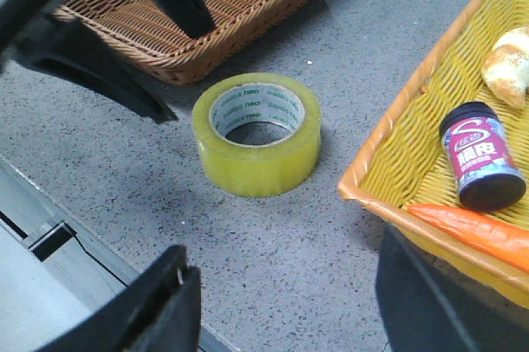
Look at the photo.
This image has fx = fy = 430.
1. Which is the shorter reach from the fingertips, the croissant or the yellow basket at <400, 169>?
The yellow basket.
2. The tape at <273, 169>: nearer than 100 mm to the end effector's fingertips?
No.
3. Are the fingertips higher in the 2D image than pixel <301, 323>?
Yes.
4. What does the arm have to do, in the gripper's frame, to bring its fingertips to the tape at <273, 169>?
Left 8 mm; down 60 mm; forward 220 mm.
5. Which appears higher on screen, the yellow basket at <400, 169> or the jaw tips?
The yellow basket at <400, 169>.
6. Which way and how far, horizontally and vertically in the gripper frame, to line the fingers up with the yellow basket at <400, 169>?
Right 93 mm; down 59 mm.
